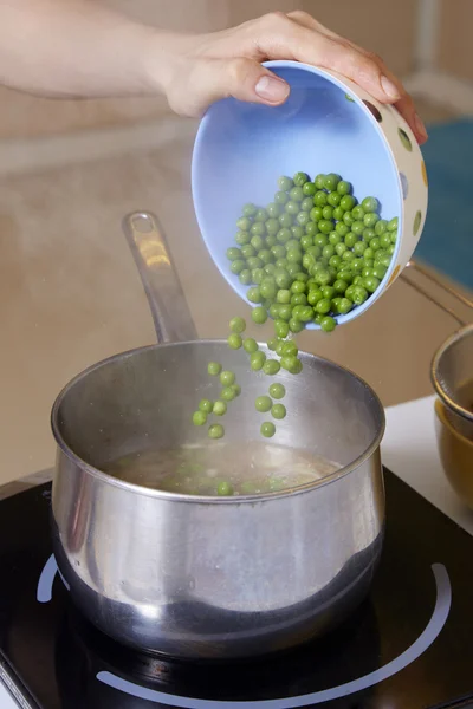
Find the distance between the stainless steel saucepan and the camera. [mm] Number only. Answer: 632
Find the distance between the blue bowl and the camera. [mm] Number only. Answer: 815
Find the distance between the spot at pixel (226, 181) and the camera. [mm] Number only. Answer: 821
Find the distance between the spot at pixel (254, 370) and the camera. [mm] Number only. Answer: 801
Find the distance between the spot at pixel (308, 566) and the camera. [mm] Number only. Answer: 650
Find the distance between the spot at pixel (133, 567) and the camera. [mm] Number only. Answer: 646
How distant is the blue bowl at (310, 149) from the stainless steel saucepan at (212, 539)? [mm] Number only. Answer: 274
